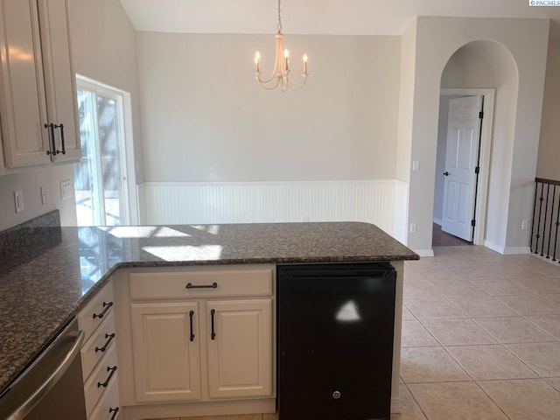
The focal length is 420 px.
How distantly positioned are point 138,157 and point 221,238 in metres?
3.18

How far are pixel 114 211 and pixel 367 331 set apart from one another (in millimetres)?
3432

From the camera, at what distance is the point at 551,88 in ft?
18.6

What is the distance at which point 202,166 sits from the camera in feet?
17.9

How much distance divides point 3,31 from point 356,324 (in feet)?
6.36

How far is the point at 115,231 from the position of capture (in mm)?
2582

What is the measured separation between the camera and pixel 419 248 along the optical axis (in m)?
5.21

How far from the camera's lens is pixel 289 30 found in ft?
16.9

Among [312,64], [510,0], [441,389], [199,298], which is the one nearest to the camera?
[199,298]

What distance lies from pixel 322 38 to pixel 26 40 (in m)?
4.08

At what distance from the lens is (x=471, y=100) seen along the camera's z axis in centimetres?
571

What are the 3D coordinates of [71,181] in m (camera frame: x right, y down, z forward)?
(-1.53, -0.21, 3.08)

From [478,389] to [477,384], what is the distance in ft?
0.18

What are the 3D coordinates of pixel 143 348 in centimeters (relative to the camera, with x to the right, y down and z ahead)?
(-67, 68, 205)

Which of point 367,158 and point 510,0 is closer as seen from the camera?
point 510,0

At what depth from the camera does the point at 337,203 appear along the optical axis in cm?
561

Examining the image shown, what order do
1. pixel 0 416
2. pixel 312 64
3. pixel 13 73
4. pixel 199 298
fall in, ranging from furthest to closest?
pixel 312 64
pixel 199 298
pixel 13 73
pixel 0 416

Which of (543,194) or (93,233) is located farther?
(543,194)

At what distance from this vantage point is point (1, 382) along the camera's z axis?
3.43 ft

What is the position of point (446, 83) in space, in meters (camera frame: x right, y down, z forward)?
(2.14, -1.62, 5.38)

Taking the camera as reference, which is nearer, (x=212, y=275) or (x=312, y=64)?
(x=212, y=275)

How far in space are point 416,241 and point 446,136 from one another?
241 centimetres

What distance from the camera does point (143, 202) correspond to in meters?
5.32
